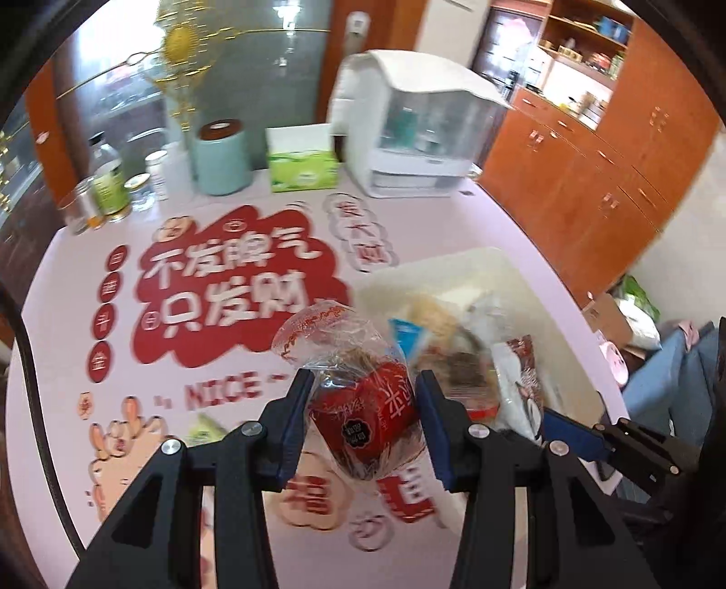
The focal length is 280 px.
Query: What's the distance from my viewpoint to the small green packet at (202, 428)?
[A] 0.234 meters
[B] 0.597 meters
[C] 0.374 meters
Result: [A]
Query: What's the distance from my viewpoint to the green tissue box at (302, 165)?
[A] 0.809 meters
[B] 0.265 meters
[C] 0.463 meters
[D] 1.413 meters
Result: [C]
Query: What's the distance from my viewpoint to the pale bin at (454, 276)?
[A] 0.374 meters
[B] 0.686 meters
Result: [A]
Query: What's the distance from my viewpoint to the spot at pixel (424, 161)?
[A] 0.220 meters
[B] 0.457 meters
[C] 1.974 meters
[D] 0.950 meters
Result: [B]
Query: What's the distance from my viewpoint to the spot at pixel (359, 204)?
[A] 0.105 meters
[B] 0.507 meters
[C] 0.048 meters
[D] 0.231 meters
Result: [B]
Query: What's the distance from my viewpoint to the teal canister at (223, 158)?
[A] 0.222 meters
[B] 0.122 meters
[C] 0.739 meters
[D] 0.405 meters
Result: [D]
